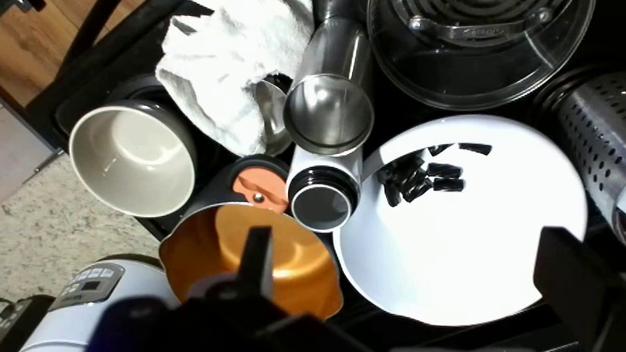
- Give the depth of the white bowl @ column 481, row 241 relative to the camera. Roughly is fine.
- Estimated at 0.67 meters.
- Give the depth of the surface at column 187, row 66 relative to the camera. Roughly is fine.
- Estimated at 0.56 meters.
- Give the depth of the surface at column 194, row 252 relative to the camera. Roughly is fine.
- Estimated at 0.71 meters.
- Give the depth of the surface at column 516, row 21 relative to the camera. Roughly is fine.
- Estimated at 0.53 meters.
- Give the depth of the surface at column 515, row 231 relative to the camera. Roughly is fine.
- Estimated at 0.63 meters.
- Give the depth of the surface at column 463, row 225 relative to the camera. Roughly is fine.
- Estimated at 0.68 meters.
